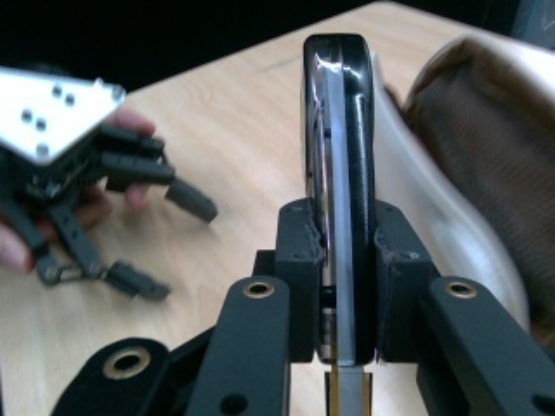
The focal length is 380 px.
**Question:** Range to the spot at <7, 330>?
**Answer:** 265 mm

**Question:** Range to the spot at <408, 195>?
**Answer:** 171 mm

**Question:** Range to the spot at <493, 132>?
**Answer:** 214 mm

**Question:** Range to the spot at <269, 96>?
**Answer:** 432 mm

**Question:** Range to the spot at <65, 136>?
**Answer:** 214 mm

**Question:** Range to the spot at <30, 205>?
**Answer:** 239 mm

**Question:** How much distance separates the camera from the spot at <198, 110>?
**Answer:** 434 mm

